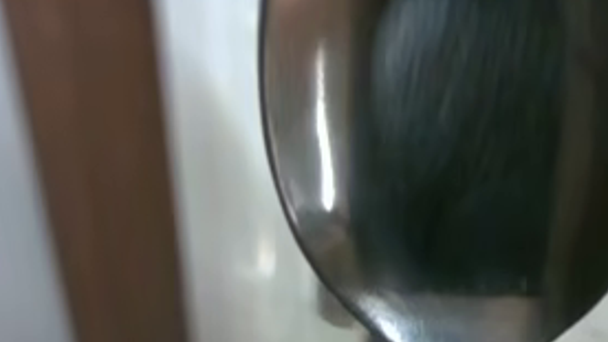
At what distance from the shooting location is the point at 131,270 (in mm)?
381

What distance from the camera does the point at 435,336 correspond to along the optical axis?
0.080m

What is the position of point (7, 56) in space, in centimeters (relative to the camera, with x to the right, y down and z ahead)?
(-13.1, -5.0, 36.6)

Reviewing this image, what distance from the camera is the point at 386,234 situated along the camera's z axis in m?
0.081

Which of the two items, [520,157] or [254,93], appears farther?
[254,93]

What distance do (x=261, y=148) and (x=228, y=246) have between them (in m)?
0.040

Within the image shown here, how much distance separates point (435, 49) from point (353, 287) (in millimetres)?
28

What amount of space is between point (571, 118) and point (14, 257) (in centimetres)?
36.0

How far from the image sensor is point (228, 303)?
298 mm

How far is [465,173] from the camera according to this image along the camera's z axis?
0.079 m

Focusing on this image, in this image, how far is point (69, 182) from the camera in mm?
378

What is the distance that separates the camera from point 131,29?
0.328 metres

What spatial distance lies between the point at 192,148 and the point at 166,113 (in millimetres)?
65

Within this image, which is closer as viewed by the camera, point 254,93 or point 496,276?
point 496,276

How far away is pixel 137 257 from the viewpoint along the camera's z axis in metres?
0.376

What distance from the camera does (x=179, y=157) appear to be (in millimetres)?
278

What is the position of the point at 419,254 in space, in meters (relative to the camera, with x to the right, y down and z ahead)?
(0.013, 0.009, 0.080)

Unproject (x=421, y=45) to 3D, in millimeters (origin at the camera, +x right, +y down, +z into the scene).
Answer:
(13, -14, 79)
